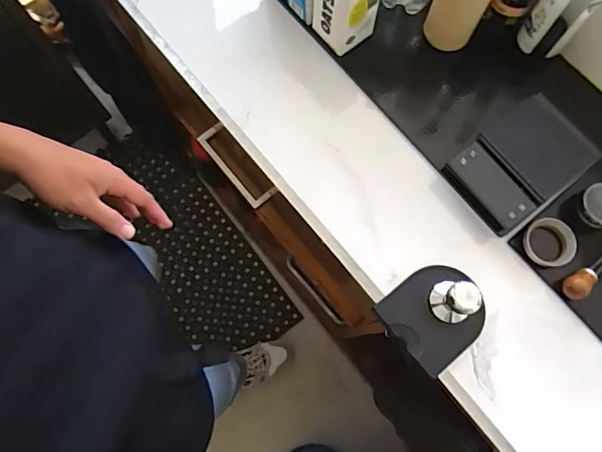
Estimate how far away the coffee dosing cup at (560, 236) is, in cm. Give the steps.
Opposite edges: (522, 242), (577, 242)
Real size ≈ 8.3 cm
Size in pixels = 577 - 522 = 55 px
Focal length ≈ 460 px
Distance from the camera = focal length · real size / size in pixels = 460 · 8.3 / 55 = 69.4 cm
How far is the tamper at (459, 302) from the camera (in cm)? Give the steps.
Opposite edges: (428, 302), (483, 302)
Real size ≈ 7.7 cm
Size in pixels = 483 - 428 = 55 px
Distance from the camera = focal length · real size / size in pixels = 460 · 7.7 / 55 = 64.4 cm
